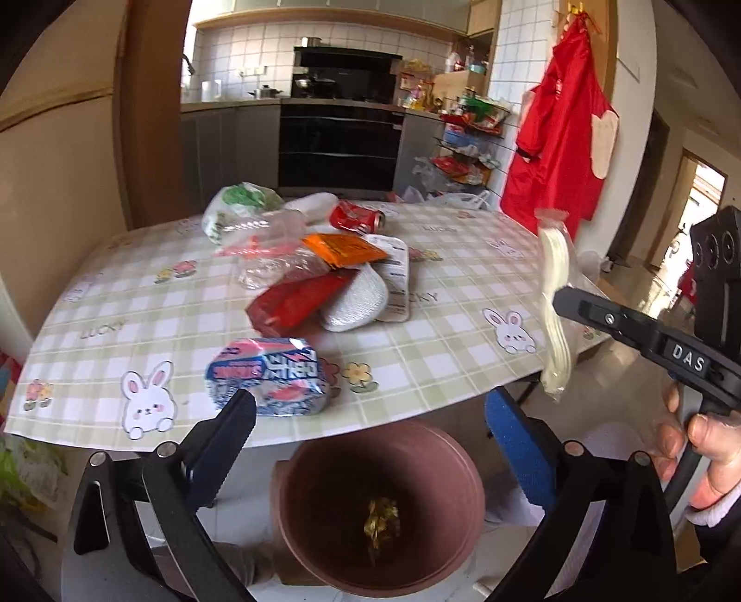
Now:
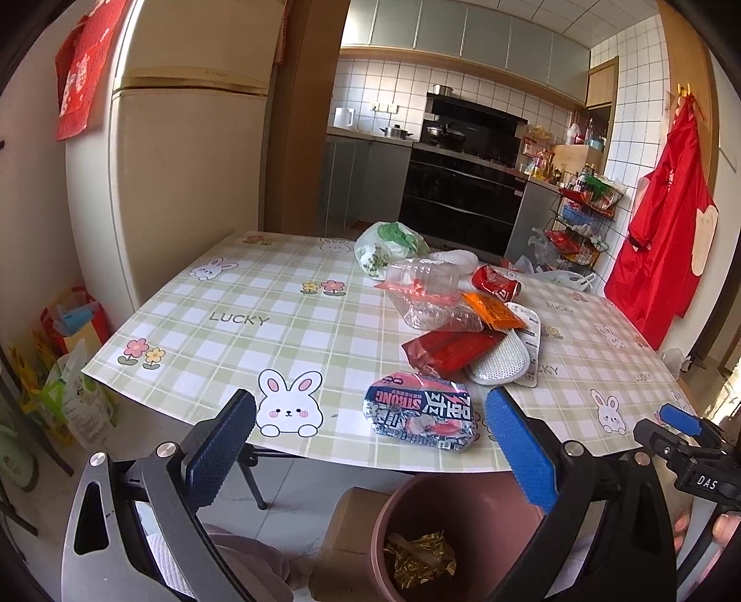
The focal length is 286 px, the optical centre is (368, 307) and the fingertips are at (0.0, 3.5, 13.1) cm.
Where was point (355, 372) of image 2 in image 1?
[204, 351]
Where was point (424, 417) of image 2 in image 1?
[265, 384]
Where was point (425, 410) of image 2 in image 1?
[266, 376]
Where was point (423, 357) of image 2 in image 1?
[262, 318]
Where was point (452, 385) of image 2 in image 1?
[292, 342]
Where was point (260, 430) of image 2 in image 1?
[128, 435]
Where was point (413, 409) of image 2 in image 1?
[253, 377]
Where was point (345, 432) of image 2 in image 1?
[197, 417]
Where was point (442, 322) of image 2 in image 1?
[278, 275]
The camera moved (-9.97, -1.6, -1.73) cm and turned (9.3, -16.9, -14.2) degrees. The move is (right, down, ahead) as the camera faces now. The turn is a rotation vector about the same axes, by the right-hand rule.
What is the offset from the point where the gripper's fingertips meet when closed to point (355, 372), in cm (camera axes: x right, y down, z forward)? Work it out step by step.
Same point in image 1: (204, 351)
Lens distortion: too large to triangulate
Depth ≈ 34.4 cm
Right of the camera = (x - centre x) × depth / focal length = (355 - 368) × 34.4 / 286 = -1.6 cm
Down from the camera = (y - centre y) × depth / focal length = (372 - 307) × 34.4 / 286 = 7.8 cm
From the fingertips = (right, down, depth) - fingertips = (-1.6, 7.8, 34.4) - (0.0, 3.5, 13.1) = (-1.6, 4.3, 21.3) cm
Between the fingers? no
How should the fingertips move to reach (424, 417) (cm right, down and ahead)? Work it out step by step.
Same point in image 1: (265, 384)
Lens distortion: too large to triangulate
Depth ≈ 27.4 cm
Right of the camera ≈ 5.7 cm
Down from the camera ≈ 11.2 cm
From the fingertips = (right, down, depth) - fingertips = (5.7, 11.2, 27.4) - (0.0, 3.5, 13.1) = (5.7, 7.7, 14.3) cm
Between the fingers? no
